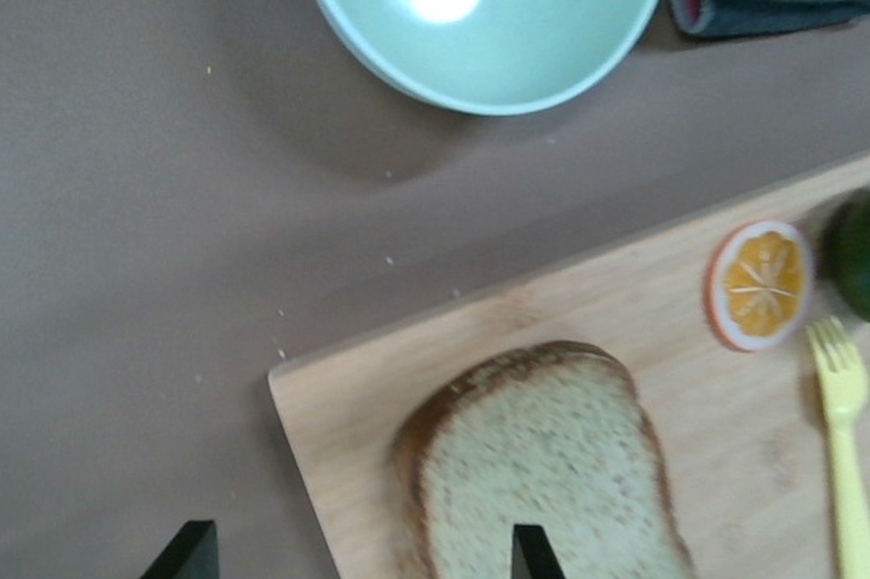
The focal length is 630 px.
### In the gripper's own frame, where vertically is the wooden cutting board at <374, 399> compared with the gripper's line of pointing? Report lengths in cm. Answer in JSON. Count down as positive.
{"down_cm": -2.0}

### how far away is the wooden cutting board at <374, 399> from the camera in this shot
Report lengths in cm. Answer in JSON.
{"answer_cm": 24.3}

